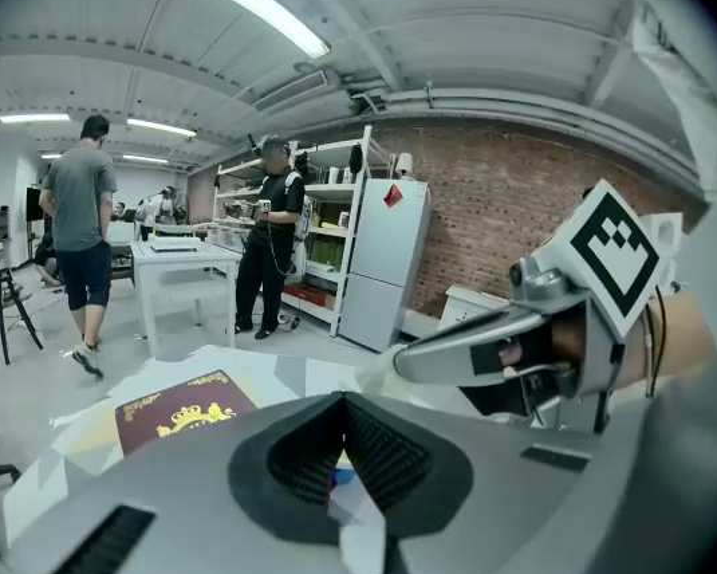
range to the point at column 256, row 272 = 1.6 m
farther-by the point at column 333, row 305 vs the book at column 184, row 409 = 2.0 m
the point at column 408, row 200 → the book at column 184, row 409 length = 1.7 m
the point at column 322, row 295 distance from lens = 2.2 m
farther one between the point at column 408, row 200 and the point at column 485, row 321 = the point at column 408, row 200
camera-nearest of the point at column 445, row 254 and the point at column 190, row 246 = the point at column 190, row 246
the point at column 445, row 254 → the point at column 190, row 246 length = 2.1 m
